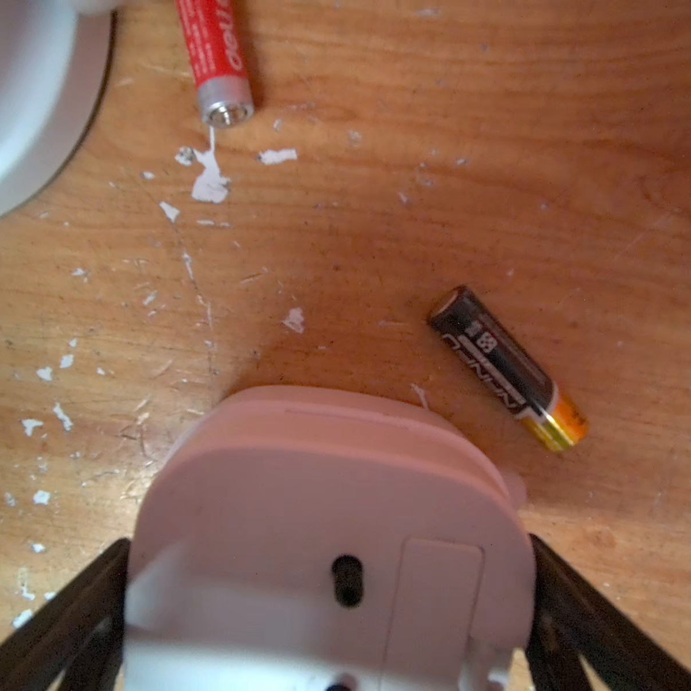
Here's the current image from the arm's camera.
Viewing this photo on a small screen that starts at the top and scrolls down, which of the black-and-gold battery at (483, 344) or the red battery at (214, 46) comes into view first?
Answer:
the red battery
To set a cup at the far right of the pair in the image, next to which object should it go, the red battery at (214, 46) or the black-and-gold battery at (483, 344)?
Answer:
the black-and-gold battery
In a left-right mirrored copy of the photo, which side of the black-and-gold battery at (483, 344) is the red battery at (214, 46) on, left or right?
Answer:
right
